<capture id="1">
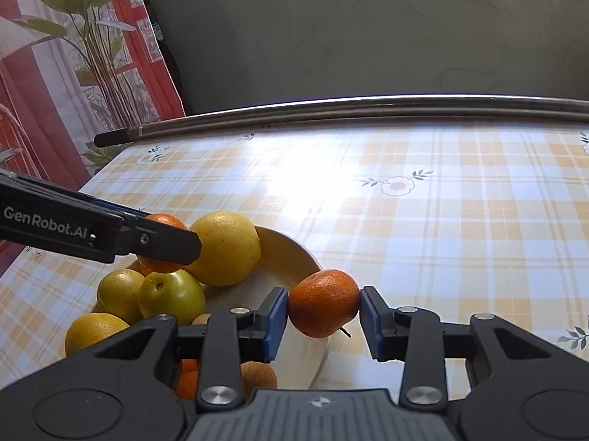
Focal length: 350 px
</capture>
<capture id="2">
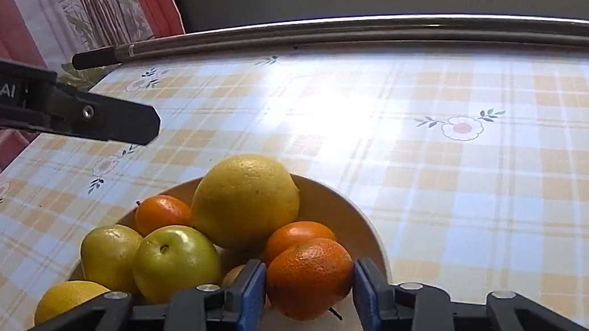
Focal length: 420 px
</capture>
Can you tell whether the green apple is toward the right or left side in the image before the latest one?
left
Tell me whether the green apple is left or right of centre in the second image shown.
left
